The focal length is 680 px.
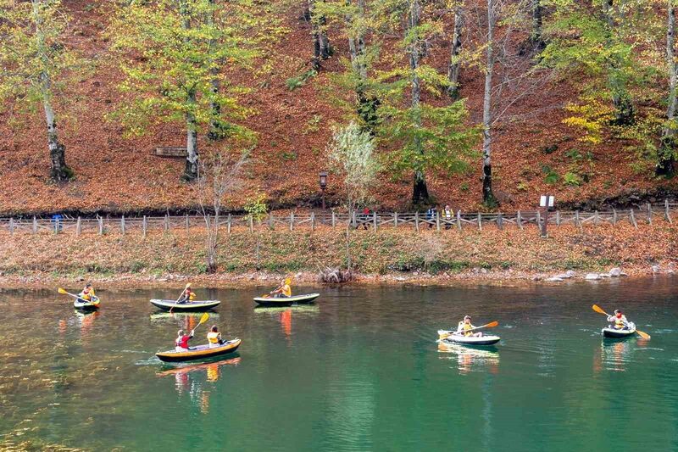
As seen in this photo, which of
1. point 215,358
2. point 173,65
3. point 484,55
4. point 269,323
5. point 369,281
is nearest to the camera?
point 215,358

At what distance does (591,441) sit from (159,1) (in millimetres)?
47572

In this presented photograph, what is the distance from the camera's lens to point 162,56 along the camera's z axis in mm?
54125

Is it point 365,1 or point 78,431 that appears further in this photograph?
point 365,1

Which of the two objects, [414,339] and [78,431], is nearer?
[78,431]

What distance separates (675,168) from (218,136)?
35.8m

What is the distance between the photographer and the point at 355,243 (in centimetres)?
4503

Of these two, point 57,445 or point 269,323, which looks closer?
point 57,445

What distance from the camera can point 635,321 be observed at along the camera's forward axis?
31172 mm

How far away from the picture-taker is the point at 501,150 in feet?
185

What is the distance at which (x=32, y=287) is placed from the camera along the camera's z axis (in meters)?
42.0

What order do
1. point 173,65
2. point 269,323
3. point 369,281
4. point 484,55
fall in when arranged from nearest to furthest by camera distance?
1. point 269,323
2. point 369,281
3. point 173,65
4. point 484,55

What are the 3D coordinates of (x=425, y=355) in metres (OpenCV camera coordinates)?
(3.52, 5.26, 27.38)

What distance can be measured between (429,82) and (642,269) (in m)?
19.2

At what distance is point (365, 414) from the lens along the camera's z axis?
21375mm

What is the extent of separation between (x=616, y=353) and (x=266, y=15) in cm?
4165

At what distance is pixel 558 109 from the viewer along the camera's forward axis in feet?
195

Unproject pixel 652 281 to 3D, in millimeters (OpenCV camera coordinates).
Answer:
(18540, 3312, 39969)

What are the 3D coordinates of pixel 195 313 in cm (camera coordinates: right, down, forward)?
(-759, 461, 3566)

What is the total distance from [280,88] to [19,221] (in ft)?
90.0

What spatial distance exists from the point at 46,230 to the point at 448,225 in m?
28.1

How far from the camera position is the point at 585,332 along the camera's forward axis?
3009cm

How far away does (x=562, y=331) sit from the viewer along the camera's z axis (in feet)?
99.5
